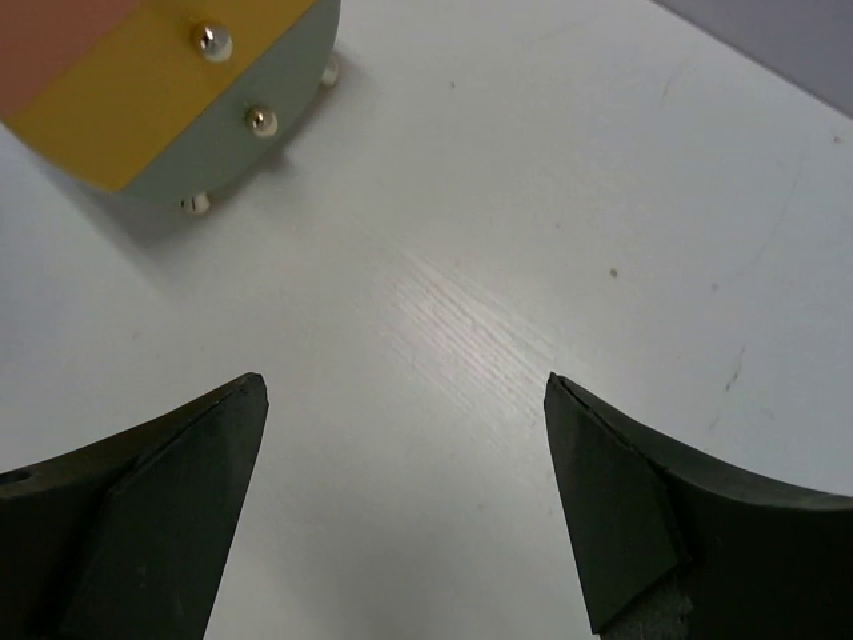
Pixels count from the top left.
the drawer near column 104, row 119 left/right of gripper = left
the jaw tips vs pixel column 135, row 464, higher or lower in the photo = higher
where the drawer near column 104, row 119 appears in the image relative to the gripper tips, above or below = above
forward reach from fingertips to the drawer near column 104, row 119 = 185 mm
